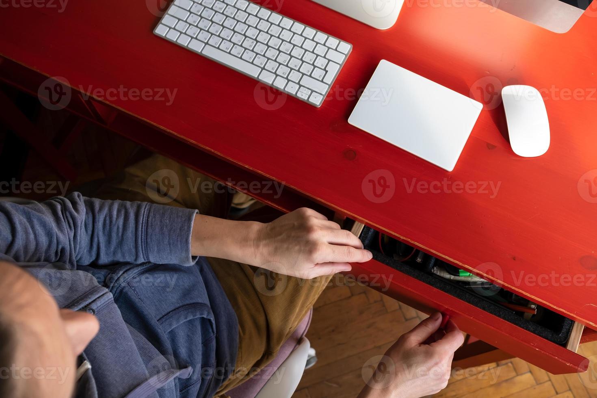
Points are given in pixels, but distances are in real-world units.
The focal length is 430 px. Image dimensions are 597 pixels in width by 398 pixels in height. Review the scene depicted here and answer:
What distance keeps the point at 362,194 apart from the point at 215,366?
412 mm

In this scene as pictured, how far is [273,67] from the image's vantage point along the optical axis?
0.75 m

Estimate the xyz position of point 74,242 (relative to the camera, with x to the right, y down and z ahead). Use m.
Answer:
(-0.35, 0.07, 0.68)

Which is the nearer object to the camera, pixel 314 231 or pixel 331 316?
pixel 314 231

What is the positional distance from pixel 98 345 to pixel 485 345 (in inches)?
35.5

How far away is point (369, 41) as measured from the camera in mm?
788

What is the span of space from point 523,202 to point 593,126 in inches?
7.9

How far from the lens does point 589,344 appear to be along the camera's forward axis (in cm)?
125

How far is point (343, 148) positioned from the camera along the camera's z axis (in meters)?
0.73

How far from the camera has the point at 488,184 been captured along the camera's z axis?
0.71 metres

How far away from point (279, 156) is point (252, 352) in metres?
0.38

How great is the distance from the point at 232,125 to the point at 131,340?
1.25 feet

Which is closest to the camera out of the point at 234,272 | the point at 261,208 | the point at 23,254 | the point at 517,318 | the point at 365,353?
the point at 23,254

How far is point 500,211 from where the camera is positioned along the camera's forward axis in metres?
0.70

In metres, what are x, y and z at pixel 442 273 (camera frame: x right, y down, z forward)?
(0.26, 0.14, 0.78)

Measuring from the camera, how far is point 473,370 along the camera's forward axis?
4.09 feet

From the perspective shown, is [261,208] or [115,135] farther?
[115,135]

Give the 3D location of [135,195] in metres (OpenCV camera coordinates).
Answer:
(-0.34, -0.01, 0.89)

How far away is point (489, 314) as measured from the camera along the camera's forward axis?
0.68 m

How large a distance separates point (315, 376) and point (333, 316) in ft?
0.59

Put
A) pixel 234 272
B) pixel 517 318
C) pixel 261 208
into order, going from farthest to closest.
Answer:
pixel 261 208 → pixel 234 272 → pixel 517 318

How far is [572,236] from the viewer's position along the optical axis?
2.25 ft

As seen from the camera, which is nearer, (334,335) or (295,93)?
(295,93)
